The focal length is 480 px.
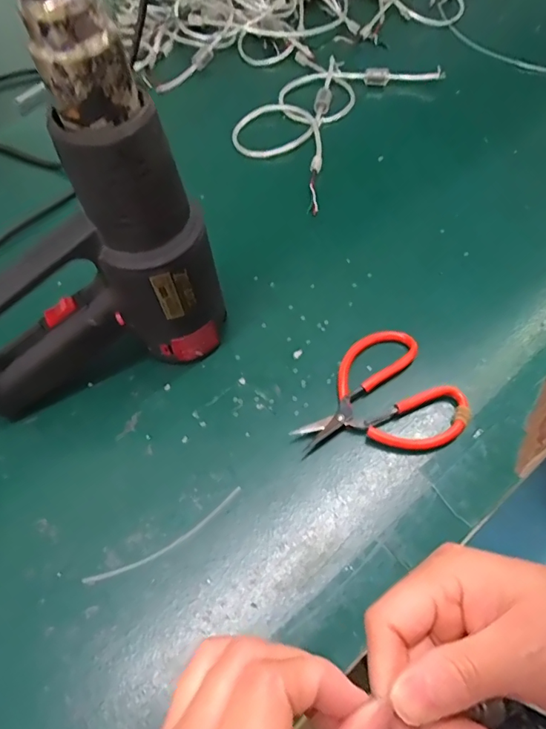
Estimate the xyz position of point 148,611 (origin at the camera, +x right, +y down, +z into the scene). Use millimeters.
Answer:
(-73, 144, 279)

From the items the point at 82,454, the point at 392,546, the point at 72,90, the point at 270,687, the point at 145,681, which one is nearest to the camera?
the point at 270,687

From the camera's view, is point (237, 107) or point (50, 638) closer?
point (50, 638)

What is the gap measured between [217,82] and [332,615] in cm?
58.0

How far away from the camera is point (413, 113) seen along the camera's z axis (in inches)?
20.14

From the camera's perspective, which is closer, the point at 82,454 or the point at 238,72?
the point at 82,454

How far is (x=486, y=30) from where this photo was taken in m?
0.579

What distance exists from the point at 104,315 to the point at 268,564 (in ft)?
0.623

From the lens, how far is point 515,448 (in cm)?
31.7

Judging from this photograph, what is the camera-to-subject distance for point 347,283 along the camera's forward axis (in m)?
0.400

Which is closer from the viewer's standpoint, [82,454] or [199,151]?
[82,454]

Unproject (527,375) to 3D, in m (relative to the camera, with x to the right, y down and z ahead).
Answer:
(0.184, 0.008, 0.344)

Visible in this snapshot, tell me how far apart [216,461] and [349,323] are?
149 millimetres

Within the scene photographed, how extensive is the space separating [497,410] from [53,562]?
1.011ft

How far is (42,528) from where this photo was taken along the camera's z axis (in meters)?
0.305

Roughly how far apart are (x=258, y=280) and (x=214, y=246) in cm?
5.7

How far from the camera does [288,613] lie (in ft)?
0.899

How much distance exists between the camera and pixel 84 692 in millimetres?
258

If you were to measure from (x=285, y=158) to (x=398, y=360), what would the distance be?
0.836 feet

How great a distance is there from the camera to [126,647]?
0.881 feet

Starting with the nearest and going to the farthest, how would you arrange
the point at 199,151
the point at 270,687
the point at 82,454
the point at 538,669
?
the point at 270,687, the point at 538,669, the point at 82,454, the point at 199,151

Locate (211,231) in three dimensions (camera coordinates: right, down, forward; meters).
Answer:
(-0.057, -0.123, 0.440)

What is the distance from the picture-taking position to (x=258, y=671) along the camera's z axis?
14.9 cm
